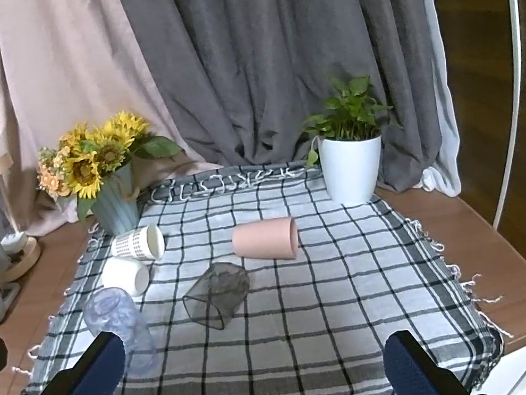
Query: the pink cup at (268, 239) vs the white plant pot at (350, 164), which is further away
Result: white plant pot
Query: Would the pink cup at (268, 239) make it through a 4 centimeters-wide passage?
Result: No
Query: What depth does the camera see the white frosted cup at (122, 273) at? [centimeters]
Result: 52.3
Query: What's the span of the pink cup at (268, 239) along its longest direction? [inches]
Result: 4.5
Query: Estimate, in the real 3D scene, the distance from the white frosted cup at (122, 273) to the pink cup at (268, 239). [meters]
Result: 0.254
